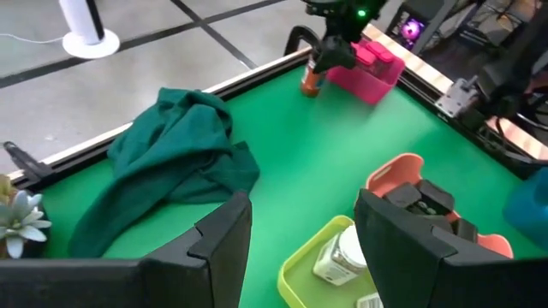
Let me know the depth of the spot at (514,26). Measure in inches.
109
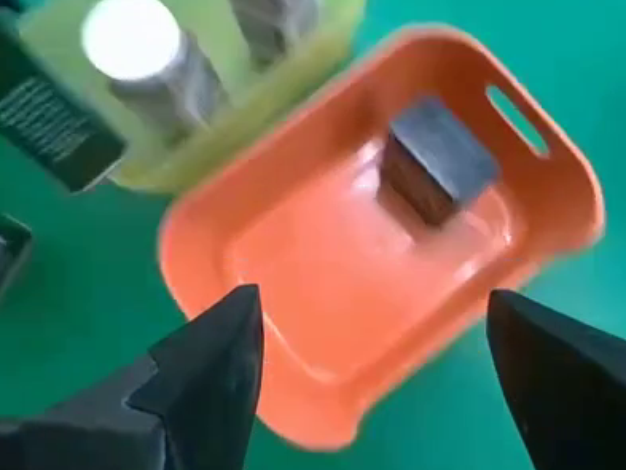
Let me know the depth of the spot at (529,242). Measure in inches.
12
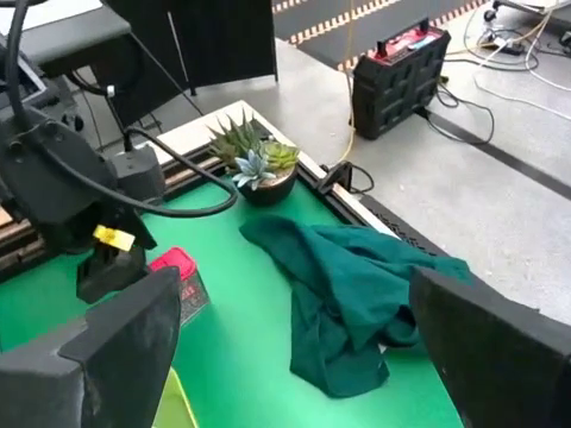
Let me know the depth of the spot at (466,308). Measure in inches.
3
